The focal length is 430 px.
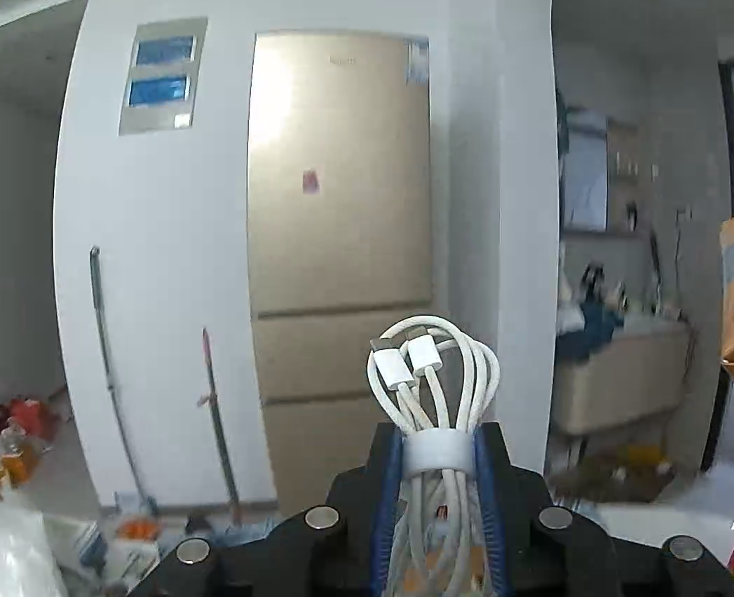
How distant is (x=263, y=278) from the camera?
1.150m

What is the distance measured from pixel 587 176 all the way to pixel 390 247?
1.254 meters

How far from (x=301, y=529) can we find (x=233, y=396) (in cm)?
172.1

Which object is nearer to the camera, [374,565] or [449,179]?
[374,565]

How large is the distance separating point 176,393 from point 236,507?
526 millimetres

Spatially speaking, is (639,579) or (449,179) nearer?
(639,579)

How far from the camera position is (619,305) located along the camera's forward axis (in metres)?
1.935

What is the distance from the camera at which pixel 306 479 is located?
1234 millimetres

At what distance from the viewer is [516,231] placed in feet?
4.439

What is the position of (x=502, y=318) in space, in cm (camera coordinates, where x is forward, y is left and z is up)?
(138.2, -44.8, -6.6)

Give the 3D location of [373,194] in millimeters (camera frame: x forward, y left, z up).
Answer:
(1177, -13, 288)

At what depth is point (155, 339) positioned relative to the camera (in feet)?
5.219

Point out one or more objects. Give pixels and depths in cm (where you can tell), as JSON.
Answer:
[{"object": "beige refrigerator", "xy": [340, 244], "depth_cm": 117.7}, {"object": "coiled white cable", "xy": [435, 412]}]

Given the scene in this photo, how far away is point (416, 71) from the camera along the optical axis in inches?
45.42

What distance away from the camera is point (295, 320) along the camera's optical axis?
3.866 ft

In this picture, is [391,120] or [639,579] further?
[391,120]

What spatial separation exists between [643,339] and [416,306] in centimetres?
99.7

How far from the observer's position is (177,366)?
1.620 meters
